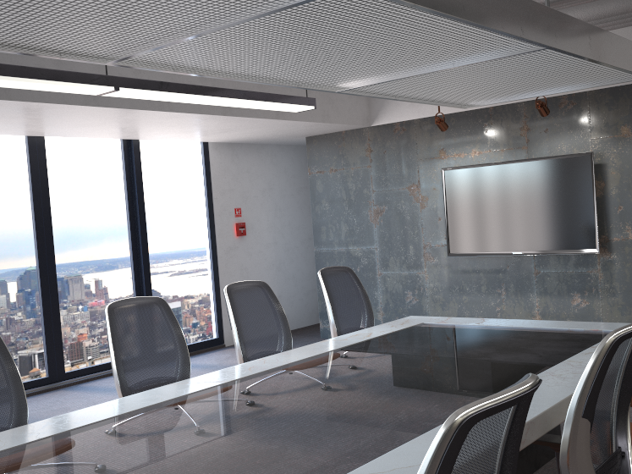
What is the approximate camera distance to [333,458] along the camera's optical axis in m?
2.52

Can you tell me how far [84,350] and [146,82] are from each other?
13.0ft

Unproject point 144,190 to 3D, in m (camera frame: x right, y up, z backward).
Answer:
(-1.96, 0.53, -8.55)

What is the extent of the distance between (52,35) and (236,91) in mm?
2831

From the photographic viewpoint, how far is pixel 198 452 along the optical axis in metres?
2.70

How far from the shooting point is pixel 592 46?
410cm

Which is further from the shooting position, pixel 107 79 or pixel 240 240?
pixel 240 240

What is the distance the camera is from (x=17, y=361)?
7359 mm

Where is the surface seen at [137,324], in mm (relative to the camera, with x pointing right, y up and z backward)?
(-1014, -498, -4255)

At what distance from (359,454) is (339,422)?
40cm

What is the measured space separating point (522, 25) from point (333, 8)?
1.10 metres

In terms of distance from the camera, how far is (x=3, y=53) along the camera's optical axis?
5.32 metres

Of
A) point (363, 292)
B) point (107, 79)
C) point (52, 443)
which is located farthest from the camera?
point (363, 292)

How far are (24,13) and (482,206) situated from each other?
595 centimetres

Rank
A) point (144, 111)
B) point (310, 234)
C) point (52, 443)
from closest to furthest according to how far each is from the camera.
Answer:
1. point (52, 443)
2. point (144, 111)
3. point (310, 234)

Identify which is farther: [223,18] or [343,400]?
[343,400]

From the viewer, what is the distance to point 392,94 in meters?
4.93

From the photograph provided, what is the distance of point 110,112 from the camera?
622 centimetres

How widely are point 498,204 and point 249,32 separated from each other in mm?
5154

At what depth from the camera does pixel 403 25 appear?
3090mm

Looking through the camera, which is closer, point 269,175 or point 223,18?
point 223,18

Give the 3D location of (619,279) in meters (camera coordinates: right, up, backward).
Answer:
(2.86, -0.40, -7.08)

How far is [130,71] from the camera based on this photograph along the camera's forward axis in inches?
242
